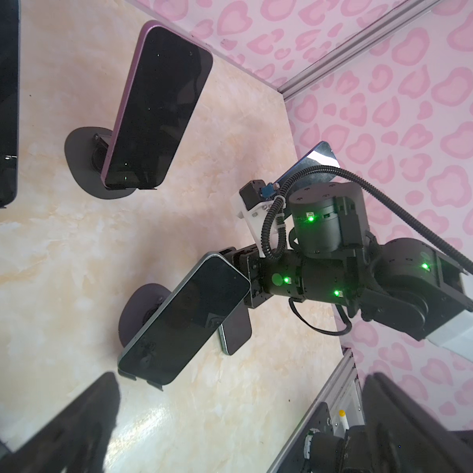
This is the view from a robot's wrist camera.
Relative to where the gripper currently aims, the phone stand seen at <86, 145> lies 0.173 meters left and 0.039 meters up.
The forward offset of the phone stand seen at <86, 145> from the gripper's fingertips along the gripper's pointing direction is 0.256 meters.
